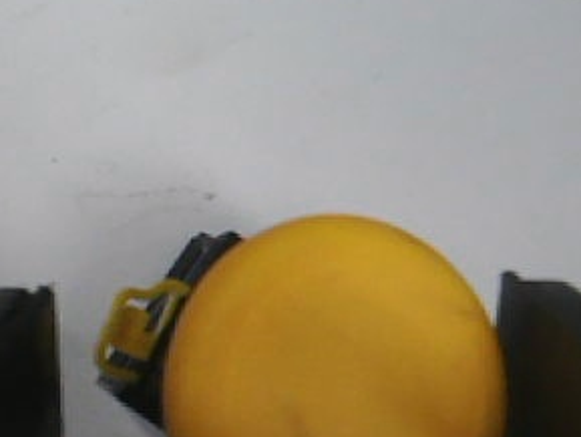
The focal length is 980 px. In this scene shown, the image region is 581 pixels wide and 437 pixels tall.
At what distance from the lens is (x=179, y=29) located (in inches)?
7.33

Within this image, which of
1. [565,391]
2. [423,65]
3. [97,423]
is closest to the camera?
[565,391]

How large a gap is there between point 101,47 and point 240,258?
85 millimetres

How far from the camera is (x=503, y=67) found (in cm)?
20.3

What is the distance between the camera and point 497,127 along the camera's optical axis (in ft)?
0.658

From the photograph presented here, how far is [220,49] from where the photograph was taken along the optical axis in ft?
0.616

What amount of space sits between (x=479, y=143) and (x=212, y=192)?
0.056m

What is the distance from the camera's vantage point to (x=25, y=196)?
0.176 metres

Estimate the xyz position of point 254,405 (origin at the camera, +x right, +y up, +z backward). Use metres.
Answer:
(-0.004, -0.020, -0.107)

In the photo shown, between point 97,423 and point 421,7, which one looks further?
point 421,7

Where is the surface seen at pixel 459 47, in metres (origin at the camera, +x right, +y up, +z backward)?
(0.035, 0.035, -0.201)

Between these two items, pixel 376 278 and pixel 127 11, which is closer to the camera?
pixel 376 278

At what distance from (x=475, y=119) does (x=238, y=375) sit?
10.9cm

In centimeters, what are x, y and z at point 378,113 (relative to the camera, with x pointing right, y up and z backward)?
(1.8, 2.1, -19.4)

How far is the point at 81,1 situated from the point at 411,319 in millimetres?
102

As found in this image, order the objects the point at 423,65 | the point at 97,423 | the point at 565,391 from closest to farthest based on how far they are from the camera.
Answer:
1. the point at 565,391
2. the point at 97,423
3. the point at 423,65

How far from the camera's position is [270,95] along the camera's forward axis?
18.9 cm

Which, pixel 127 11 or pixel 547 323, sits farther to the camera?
pixel 127 11

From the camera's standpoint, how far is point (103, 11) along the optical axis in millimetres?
183

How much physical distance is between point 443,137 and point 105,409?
83mm

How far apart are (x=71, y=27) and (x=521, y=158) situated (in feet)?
0.306

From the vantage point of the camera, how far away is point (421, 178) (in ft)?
0.640

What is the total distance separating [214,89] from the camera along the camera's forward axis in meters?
0.187
